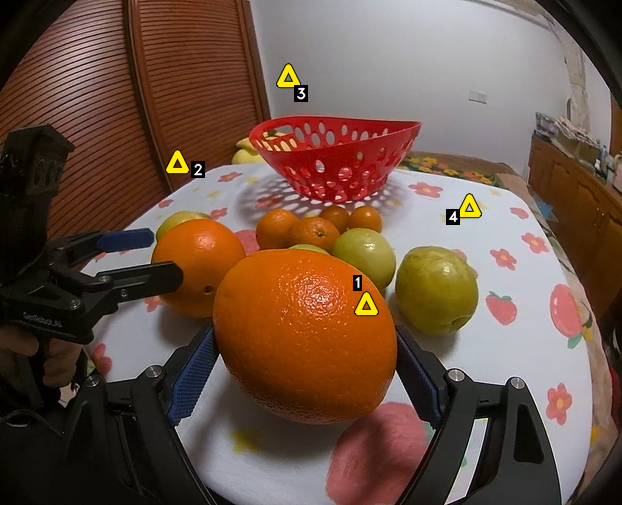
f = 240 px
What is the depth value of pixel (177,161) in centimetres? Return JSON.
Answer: {"answer_cm": 80.7}
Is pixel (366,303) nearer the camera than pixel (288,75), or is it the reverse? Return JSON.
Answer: {"answer": "pixel (366,303)"}
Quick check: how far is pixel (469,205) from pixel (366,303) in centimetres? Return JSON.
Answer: {"answer_cm": 29.8}
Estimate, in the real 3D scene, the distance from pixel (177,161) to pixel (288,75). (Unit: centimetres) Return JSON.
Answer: {"answer_cm": 167.1}
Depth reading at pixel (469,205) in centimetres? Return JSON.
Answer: {"answer_cm": 27.6}
